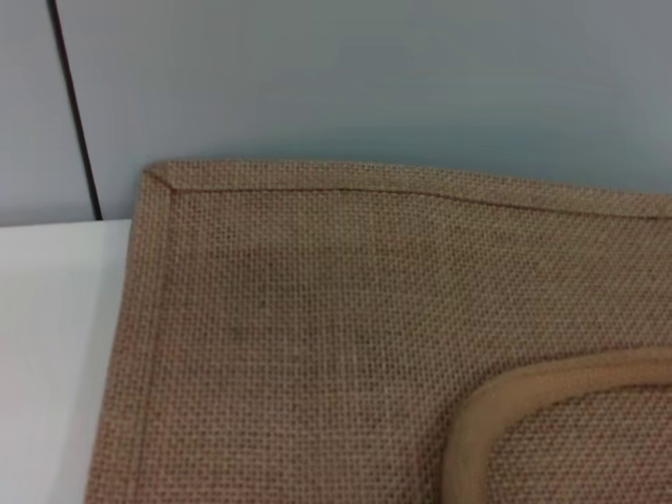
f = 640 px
Query: Give me the range from the camera to the bag at (315, 336). Roughly is fine. Say it as you would aloud.
Result: Two hundred thirty-two millimetres
Query: Report the depth value at the point at (243, 336). Roughly is fine. Say it as you would aloud.
Result: Two hundred twenty-nine millimetres
Query: What distance separates the point at (464, 278) from the camera? Roughly is fine. Say it as you would aloud.
Result: Two hundred fifty-three millimetres
Query: Estimate the camera's range to the point at (225, 343). Roughly is fine. Say it as you would aloud.
Result: Two hundred twenty-seven millimetres
Query: Compute the depth difference, the point at (595, 368) minus the point at (292, 483). Roughly is fine. Say it as you would aloud.
Result: Thirty-three millimetres
Query: Is the point at (243, 193) nearer the camera than the point at (124, 331), or is it the reverse?
Result: The point at (124, 331)
